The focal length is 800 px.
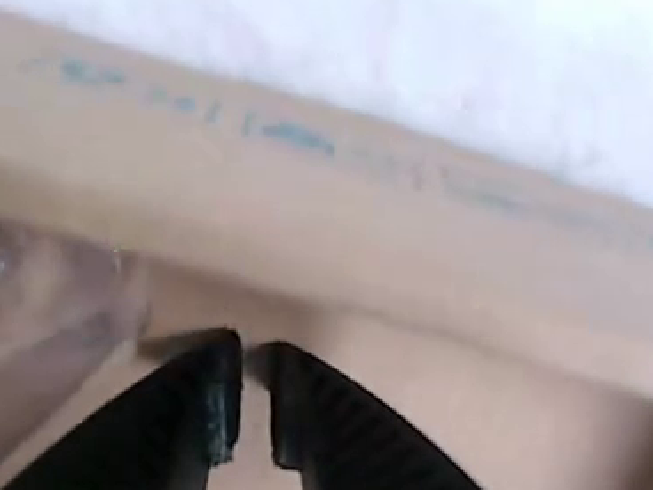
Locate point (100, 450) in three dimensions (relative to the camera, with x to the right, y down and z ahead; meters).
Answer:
(-0.030, 0.027, 0.105)

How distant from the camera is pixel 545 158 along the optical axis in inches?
4.51

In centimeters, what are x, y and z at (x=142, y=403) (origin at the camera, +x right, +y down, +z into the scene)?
(-2.7, 2.3, 11.6)

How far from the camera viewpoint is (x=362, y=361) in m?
0.13

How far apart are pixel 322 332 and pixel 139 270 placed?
0.03m

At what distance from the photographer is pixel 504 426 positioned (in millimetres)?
132

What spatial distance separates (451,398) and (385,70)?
0.06 meters

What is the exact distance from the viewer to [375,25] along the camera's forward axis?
0.351 feet

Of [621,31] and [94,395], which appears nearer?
[621,31]

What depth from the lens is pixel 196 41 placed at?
10.8 centimetres

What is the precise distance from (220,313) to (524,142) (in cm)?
5.5

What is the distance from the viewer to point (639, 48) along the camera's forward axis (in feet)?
0.35

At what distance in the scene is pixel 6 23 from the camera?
4.09 inches

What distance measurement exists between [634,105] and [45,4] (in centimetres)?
8.0

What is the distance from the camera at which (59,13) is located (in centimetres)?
10.7

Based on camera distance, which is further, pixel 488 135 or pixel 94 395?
pixel 94 395

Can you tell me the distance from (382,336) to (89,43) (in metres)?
0.06

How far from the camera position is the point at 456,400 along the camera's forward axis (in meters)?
0.13

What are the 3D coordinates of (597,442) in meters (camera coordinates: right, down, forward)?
(0.044, 0.033, 0.132)

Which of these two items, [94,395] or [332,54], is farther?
[94,395]
